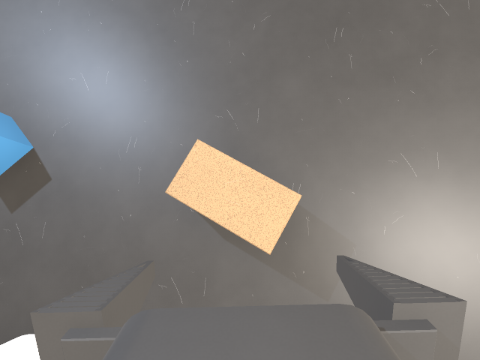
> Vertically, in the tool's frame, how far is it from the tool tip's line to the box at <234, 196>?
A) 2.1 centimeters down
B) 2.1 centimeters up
B
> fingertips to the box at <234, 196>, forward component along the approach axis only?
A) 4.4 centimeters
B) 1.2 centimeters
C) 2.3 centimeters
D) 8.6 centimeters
D
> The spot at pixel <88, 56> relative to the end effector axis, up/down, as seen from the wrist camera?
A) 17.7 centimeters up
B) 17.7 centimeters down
A
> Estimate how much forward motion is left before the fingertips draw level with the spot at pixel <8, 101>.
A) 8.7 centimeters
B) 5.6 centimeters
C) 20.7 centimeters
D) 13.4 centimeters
C
